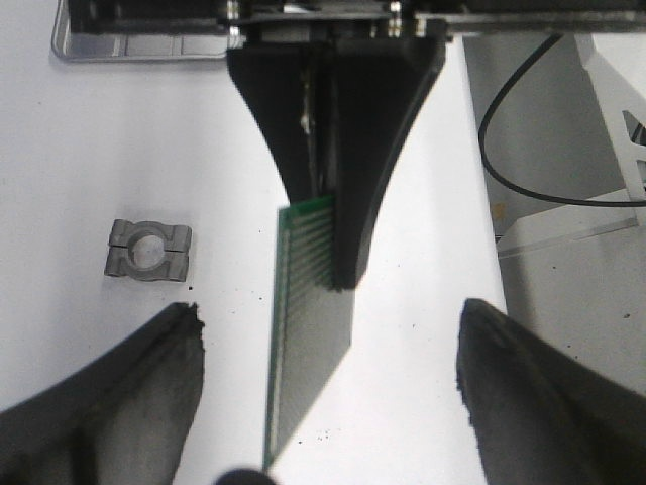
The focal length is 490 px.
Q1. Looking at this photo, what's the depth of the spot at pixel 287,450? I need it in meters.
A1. Roughly 0.307 m.

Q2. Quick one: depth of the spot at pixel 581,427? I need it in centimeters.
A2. Maybe 7.1 cm.

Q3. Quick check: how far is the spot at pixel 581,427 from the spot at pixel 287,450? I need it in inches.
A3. They're about 10.6 in apart.

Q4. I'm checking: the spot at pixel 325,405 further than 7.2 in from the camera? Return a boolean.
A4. True

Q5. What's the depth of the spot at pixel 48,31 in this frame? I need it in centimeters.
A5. 40.5 cm.

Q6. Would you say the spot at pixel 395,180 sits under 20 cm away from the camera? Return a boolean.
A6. False

